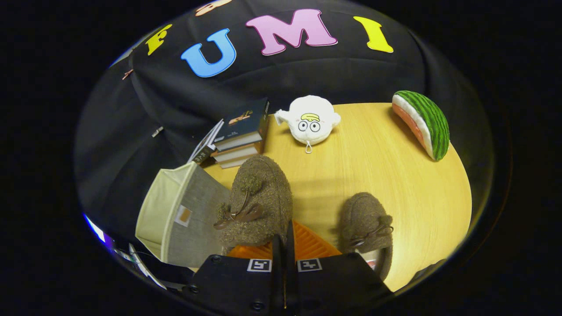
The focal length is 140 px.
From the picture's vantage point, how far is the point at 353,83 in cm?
54.0

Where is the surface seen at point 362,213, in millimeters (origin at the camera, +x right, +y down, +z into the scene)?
(120, 90, 189)

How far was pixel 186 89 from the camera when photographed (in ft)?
1.99

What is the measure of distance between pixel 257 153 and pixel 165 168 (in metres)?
0.94

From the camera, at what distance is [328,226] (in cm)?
25.5

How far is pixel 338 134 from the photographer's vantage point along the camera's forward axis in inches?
16.84

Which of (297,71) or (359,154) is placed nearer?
(359,154)

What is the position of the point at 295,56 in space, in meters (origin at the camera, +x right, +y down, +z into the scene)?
(0.045, -0.550, 0.470)

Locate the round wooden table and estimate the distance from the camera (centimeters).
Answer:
(395, 175), 26.6 centimeters

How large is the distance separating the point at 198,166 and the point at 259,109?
1.044 feet

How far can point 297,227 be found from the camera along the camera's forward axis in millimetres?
125

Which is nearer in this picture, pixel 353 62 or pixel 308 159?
pixel 308 159

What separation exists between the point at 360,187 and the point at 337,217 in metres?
0.09

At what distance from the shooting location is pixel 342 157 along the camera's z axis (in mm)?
363

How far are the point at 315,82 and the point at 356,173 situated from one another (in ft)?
1.77

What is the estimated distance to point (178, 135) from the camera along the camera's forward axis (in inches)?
34.76

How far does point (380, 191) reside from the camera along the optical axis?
0.26m
